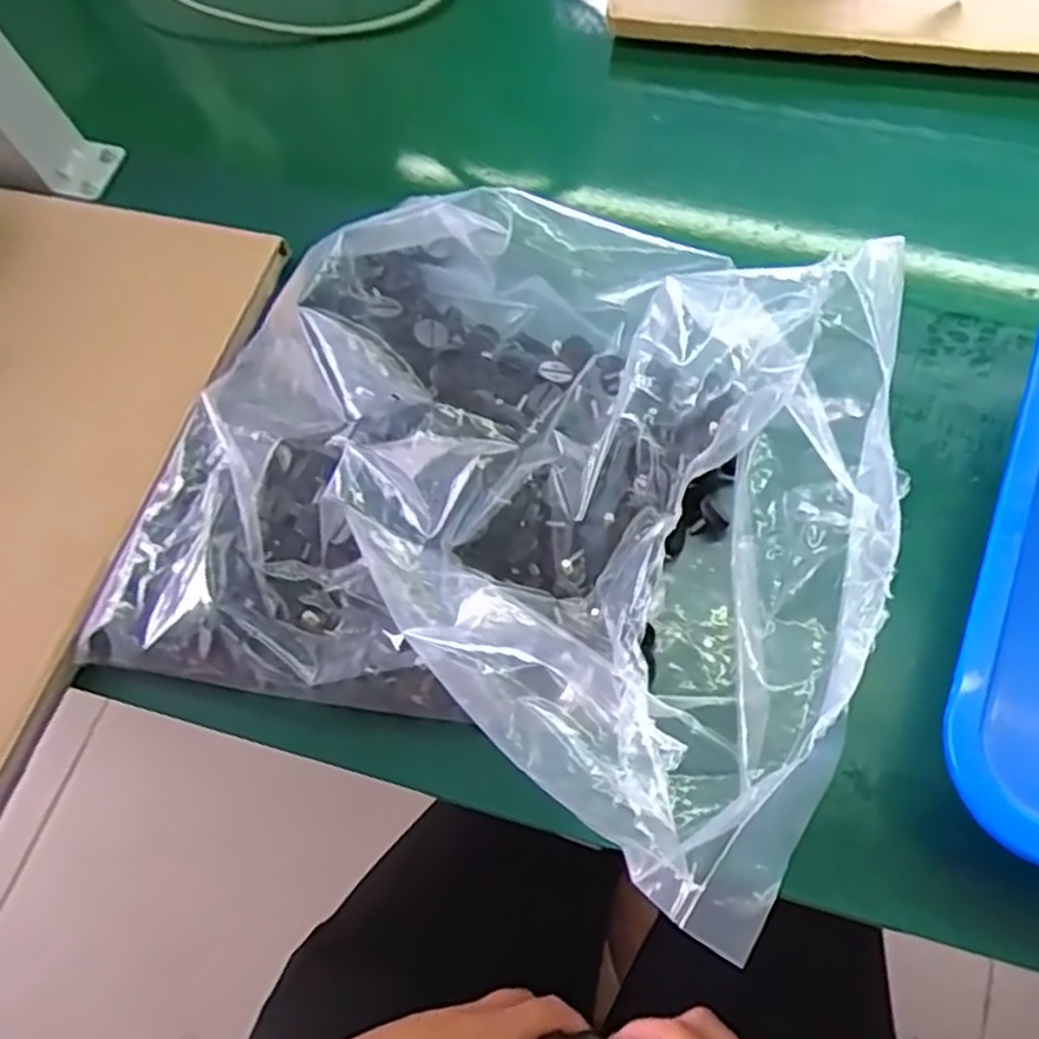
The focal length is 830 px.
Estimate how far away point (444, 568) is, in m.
0.311
